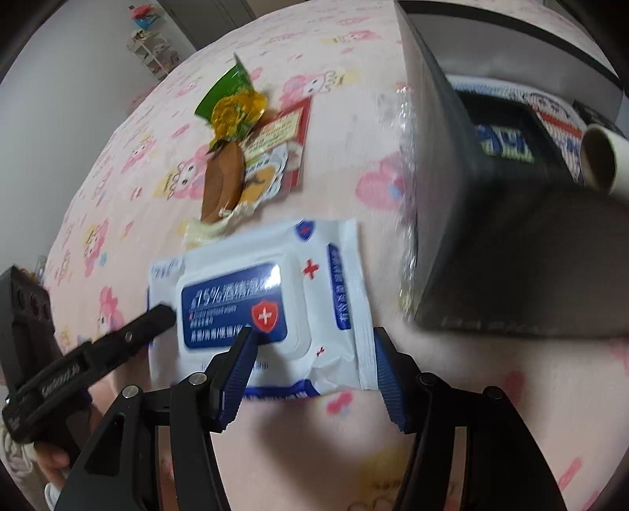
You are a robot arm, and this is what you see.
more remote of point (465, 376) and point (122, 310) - point (122, 310)
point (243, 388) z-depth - 0.090 m
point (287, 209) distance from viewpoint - 0.157 m
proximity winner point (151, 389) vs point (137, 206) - point (151, 389)
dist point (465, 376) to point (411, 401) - 0.054 m
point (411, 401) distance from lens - 0.065 m
